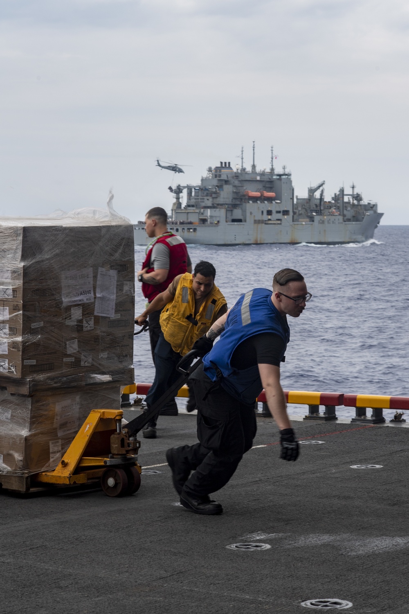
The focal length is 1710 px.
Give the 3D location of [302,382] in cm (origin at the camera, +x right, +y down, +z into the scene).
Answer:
(244, 188, 4284)

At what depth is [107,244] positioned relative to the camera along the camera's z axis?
12086 mm

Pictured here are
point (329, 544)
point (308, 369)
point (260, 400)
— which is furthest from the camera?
point (308, 369)

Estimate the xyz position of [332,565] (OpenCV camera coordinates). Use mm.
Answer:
(636, 1283, 8484)

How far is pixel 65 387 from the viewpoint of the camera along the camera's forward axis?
11.8 metres

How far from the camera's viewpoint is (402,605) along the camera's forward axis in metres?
7.32

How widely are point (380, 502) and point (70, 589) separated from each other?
12.7 feet

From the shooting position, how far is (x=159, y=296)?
52.9 ft

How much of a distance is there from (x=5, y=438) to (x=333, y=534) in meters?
2.87

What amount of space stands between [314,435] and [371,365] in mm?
32322

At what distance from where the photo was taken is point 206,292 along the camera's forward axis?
14.4 metres

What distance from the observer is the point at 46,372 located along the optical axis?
1145 centimetres

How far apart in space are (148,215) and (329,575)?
29.5 ft

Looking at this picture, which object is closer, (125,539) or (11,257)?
(125,539)

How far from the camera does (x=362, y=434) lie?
1641cm

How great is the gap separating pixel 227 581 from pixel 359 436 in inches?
327

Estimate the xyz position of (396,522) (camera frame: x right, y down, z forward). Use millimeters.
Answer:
(1148, 1287, 10203)

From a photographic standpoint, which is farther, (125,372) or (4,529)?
(125,372)

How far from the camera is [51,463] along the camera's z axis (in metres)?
11.8

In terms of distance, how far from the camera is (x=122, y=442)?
11625 mm

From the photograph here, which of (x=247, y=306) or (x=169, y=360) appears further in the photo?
(x=169, y=360)

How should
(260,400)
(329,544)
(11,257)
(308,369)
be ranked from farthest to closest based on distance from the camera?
(308,369) → (260,400) → (11,257) → (329,544)

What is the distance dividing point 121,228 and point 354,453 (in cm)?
349
